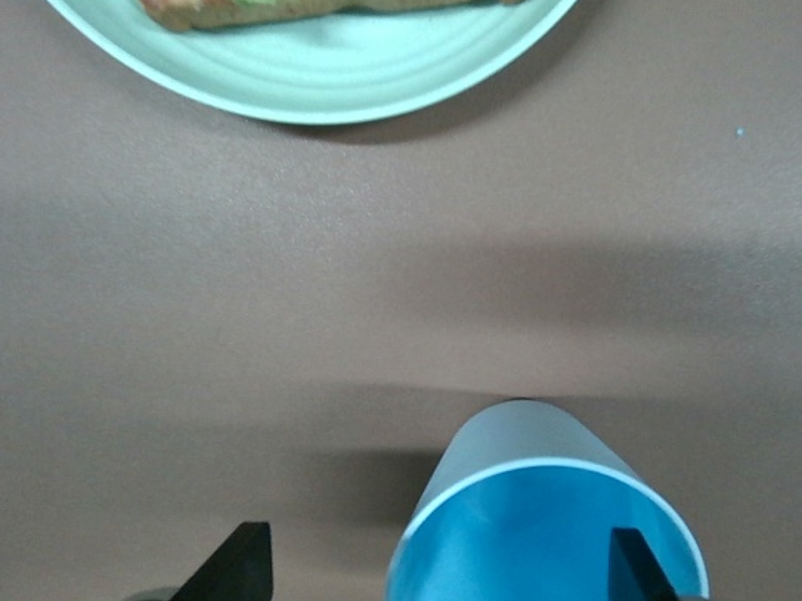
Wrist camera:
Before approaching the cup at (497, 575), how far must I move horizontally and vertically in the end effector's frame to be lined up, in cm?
1.7 right, 2.2 down

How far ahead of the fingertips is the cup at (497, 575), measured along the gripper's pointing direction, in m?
0.032

